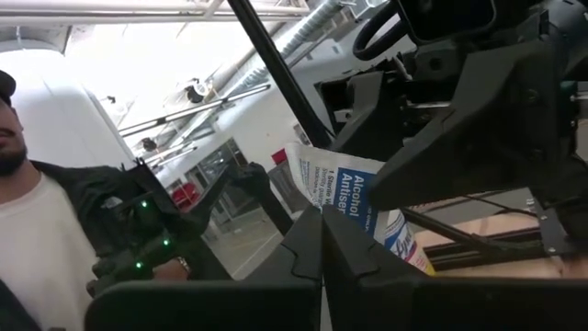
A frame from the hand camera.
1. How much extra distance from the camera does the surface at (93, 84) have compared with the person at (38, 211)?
3.03 m
